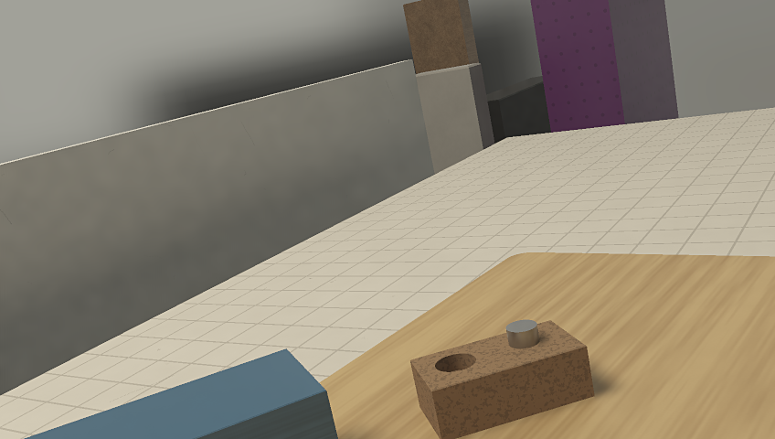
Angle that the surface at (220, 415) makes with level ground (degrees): 0
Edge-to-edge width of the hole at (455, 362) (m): 0.020
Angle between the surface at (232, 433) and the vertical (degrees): 0
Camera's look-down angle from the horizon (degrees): 13
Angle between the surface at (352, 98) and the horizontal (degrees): 90
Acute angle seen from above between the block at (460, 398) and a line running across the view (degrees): 13
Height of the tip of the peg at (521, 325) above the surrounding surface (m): 0.009
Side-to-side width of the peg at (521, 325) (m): 0.015
